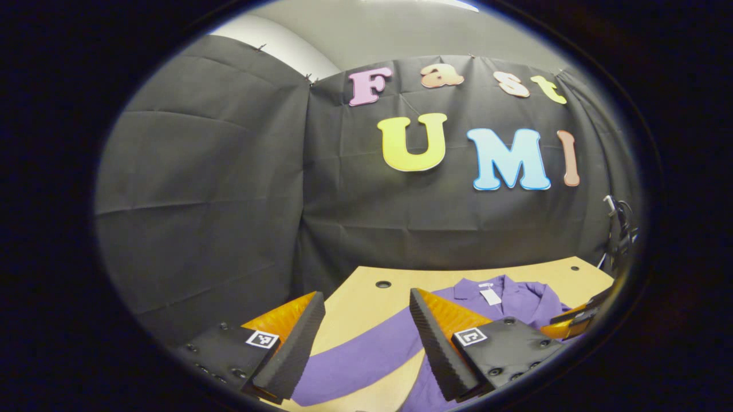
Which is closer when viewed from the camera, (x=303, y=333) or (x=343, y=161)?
(x=303, y=333)

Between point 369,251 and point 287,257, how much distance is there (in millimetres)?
503

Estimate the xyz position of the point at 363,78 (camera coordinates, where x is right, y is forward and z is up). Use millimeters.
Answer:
(-18, 1026, 1101)

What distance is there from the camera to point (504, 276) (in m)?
0.495

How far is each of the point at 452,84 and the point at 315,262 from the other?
1559 mm

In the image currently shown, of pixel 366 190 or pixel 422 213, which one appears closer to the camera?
pixel 422 213

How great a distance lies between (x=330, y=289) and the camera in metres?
1.092

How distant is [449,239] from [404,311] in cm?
45.9

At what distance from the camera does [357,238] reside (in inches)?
38.90

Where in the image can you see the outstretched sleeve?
(366,358)

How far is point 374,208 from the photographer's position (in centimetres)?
94.8

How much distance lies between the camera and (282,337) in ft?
0.229

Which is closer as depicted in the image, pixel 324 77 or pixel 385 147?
pixel 385 147

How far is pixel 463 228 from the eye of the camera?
73.9 cm

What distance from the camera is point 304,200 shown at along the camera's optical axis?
116.0 centimetres

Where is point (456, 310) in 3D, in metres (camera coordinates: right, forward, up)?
(0.062, 0.097, -0.079)

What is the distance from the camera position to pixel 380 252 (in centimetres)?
92.3

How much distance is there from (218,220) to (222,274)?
0.956 ft
